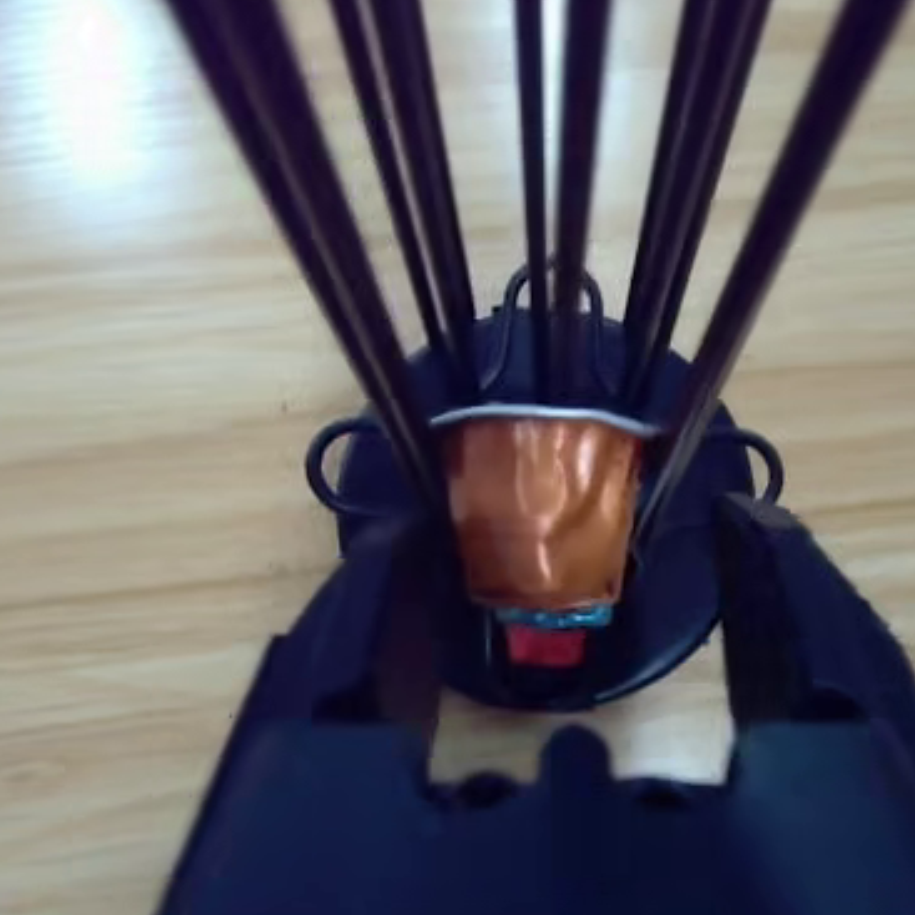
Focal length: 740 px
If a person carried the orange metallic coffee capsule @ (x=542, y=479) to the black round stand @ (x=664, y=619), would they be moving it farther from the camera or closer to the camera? farther
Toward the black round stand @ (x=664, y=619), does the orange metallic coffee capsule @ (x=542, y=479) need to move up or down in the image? down
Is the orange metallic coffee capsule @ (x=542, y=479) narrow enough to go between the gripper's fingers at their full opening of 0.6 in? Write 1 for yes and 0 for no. 0
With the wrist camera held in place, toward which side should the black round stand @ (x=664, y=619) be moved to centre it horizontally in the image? left
